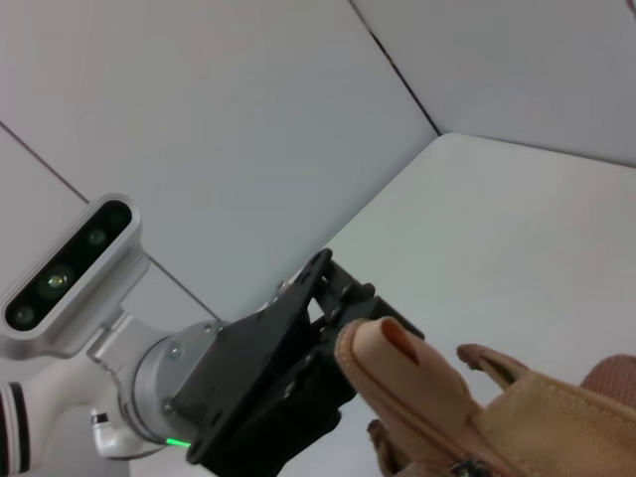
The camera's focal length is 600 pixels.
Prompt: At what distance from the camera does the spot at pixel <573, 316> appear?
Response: The depth is 18.9 inches.

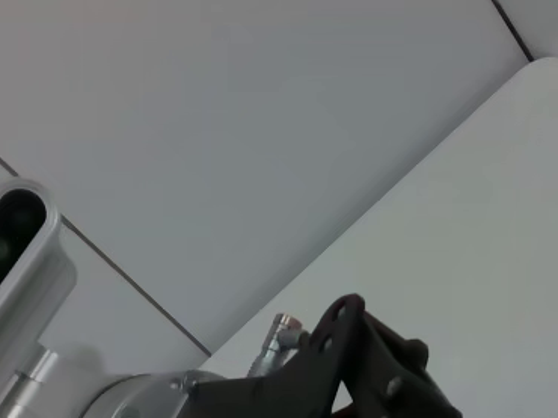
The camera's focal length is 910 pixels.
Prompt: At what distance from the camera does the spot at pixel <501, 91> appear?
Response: The depth is 32.3 inches.

